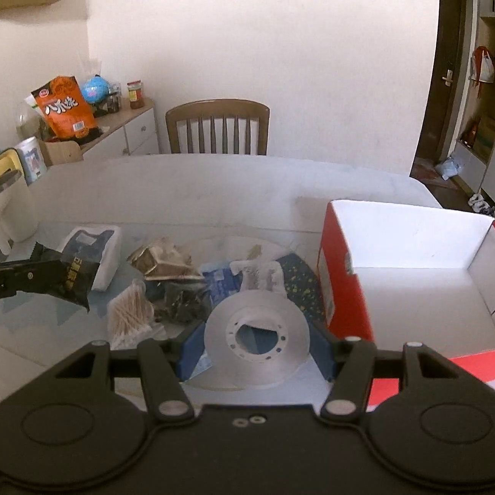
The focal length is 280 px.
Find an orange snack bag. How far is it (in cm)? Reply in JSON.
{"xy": [60, 100], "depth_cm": 52.0}
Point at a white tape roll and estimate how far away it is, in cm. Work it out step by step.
Position in the image: (265, 310)
Endpoints: (256, 290), (256, 387)
Size in pixels = 387 − 290 = 97 px
Physical size ≈ 4.7 cm
Depth = focal length × physical size / size in pixels = 280 × 4.7 / 97 = 13.6 cm
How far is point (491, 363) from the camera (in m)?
0.186
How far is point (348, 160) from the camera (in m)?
1.261
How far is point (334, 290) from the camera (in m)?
0.277
